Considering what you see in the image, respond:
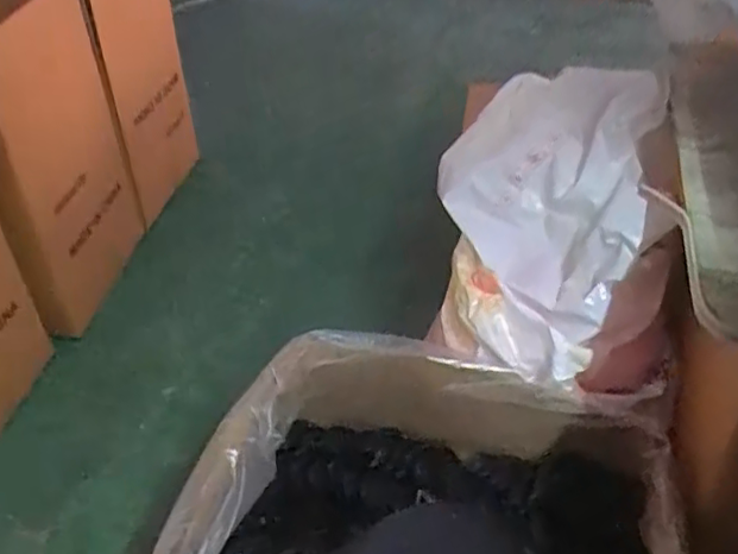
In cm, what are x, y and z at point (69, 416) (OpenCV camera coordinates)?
(-59.1, 27.6, 144.2)

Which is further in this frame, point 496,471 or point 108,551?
point 108,551

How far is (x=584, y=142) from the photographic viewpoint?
101.7cm

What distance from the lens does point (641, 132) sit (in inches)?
40.84

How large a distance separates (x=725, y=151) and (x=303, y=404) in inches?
24.69

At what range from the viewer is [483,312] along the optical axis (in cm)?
100.2

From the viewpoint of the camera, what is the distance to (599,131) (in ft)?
3.245

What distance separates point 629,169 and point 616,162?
2.0cm

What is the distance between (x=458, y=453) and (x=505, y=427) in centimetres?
9.0

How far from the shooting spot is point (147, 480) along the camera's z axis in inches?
53.38

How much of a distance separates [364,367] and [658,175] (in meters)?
0.523

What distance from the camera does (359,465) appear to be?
100.8 centimetres

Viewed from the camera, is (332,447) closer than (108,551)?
Yes

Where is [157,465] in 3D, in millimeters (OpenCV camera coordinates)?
(-401, 357, 1383)

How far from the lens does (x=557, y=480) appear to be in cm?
93.4

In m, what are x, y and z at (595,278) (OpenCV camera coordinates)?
(0.290, 0.002, 0.933)

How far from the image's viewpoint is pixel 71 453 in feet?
4.533

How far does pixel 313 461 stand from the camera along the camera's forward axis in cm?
100.9

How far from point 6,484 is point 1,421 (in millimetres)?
138

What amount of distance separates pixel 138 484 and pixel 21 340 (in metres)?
0.360

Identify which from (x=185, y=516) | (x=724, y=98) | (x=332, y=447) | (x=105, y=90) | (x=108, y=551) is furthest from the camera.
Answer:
(x=105, y=90)

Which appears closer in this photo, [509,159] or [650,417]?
[650,417]

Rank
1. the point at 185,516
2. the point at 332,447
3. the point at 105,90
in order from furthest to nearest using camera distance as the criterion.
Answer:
the point at 105,90 > the point at 332,447 > the point at 185,516
